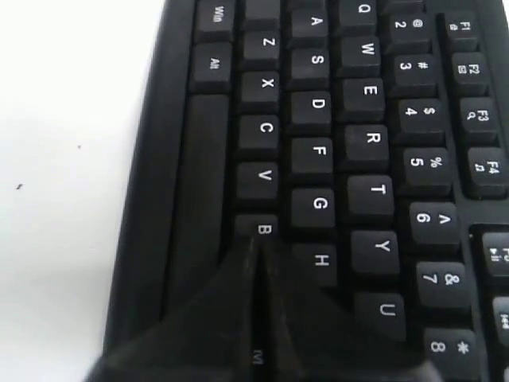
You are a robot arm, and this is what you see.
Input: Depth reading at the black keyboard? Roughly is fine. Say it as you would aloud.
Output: fourteen centimetres
